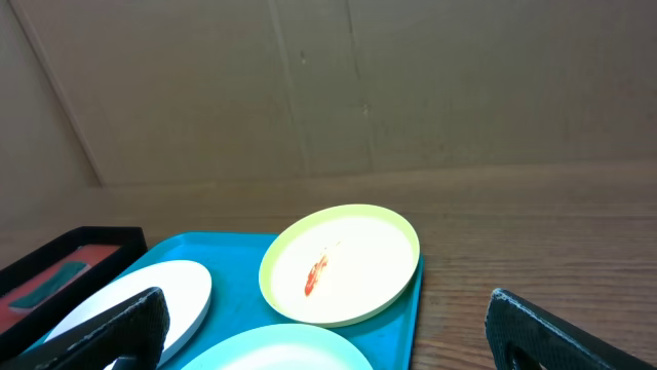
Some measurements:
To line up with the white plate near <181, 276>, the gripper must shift left.
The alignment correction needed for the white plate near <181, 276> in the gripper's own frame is 7.5 in to the left and 8.7 in down.
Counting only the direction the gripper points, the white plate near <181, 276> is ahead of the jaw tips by 10.7 in.
